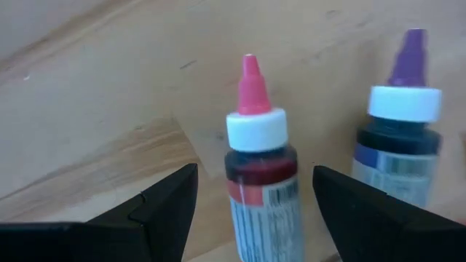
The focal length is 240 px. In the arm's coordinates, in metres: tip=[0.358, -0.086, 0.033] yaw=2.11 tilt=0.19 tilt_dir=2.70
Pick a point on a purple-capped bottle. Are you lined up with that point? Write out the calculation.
Purple-capped bottle: at (398, 145)
Where the gripper would land: (256, 174)
Error right in the picture ~ 0.059 m
Error up in the picture ~ 0.016 m
Picture right, in the arm's axes = (cos(yaw), sin(yaw)) = (cos(2.11), sin(2.11)) = (-0.513, 0.858)
Picture up, in the arm's axes = (-sin(yaw), cos(yaw)) = (-0.858, -0.513)
Move = error right * picture right + error up * picture up = 0.059 * (-0.513, 0.858) + 0.016 * (-0.858, -0.513) = (-0.044, 0.042) m
Target = tip + move = (0.358, -0.086) + (-0.044, 0.042) = (0.314, -0.044) m
Distance to move = sqrt((-0.044)**2 + 0.042**2) = 0.061 m
Lined up (within 0.02 m)? 0.061 >= 0.02, so no
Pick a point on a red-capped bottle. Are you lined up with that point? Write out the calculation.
Red-capped bottle: at (261, 161)
Where the gripper would land: (256, 174)
Error right in the picture ~ 0.000 m
Error up in the picture ~ 0.009 m
Picture right, in the arm's axes = (cos(yaw), sin(yaw)) = (cos(2.11), sin(2.11)) = (-0.513, 0.858)
Picture up, in the arm's axes = (-sin(yaw), cos(yaw)) = (-0.858, -0.513)
Move = error right * picture right + error up * picture up = 0.000 * (-0.513, 0.858) + 0.009 * (-0.858, -0.513) = (-0.008, -0.005) m
Target = tip + move = (0.358, -0.086) + (-0.008, -0.005) = (0.350, -0.091) m
Distance to move = sqrt((-0.008)**2 + (-0.005)**2) = 0.009 m
Lined up (within 0.02 m)? 0.009 < 0.02, so yes
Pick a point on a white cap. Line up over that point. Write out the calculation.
White cap: at (410, 104)
Where the gripper would land: (256, 174)
Error right in the picture ~ 0.064 m
Error up in the picture ~ 0.033 m
Picture right, in the arm's axes = (cos(yaw), sin(yaw)) = (cos(2.11), sin(2.11)) = (-0.513, 0.858)
Picture up, in the arm's axes = (-sin(yaw), cos(yaw)) = (-0.858, -0.513)
Move = error right * picture right + error up * picture up = 0.064 * (-0.513, 0.858) + 0.033 * (-0.858, -0.513) = (-0.061, 0.038) m
Target = tip + move = (0.358, -0.086) + (-0.061, 0.038) = (0.297, -0.048) m
Distance to move = sqrt((-0.061)**2 + 0.038**2) = 0.072 m
Lined up before the move (within 0.02 m)? 0.072 >= 0.02, so no
